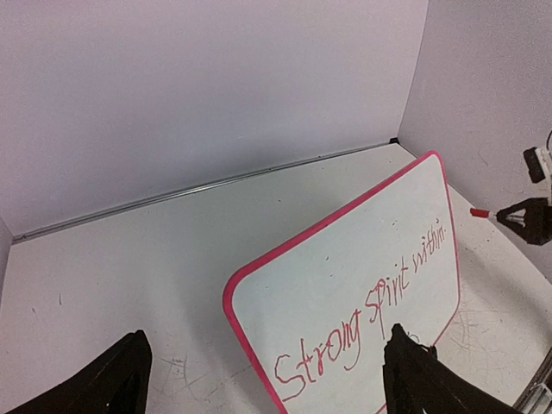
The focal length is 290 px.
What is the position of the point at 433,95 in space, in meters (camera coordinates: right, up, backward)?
(0.471, 0.304, -0.711)

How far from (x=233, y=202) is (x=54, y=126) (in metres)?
0.411

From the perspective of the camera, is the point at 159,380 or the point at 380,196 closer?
the point at 380,196

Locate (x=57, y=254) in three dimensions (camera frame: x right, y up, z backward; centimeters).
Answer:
(-44.3, -10.9, -50.0)

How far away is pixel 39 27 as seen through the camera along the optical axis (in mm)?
327

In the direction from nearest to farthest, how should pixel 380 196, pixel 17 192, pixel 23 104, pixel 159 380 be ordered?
1. pixel 380 196
2. pixel 159 380
3. pixel 23 104
4. pixel 17 192

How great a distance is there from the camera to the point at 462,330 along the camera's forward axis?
0.400m

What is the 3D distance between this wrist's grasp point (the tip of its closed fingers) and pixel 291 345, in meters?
0.153

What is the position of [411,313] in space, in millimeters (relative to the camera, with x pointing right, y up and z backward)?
(181, -141, -323)

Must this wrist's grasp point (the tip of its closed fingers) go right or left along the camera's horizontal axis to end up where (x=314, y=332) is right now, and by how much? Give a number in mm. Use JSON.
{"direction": "right", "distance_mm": 40}

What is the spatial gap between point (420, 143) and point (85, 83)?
2.924ft

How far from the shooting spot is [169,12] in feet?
1.379

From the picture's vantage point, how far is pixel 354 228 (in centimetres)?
27.0

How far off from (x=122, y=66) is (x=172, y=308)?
0.432m

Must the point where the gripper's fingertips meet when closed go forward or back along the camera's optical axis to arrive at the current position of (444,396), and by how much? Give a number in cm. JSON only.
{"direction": "back", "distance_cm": 3.8}

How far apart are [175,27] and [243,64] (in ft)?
0.525

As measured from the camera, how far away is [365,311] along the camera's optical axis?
27.7 centimetres

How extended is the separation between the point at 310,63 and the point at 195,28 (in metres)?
0.268

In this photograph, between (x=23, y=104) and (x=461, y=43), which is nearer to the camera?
(x=23, y=104)

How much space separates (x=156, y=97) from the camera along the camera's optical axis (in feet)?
1.697

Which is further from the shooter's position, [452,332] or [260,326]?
[452,332]

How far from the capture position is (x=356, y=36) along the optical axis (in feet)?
1.961

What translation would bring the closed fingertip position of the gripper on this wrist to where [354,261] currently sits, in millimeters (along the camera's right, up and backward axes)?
(81, -5, -175)

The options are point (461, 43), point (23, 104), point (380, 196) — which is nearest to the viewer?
point (380, 196)

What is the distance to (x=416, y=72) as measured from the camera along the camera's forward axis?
29.10 inches

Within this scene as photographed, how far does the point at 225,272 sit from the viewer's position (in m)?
0.497

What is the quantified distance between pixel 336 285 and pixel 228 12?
491 mm
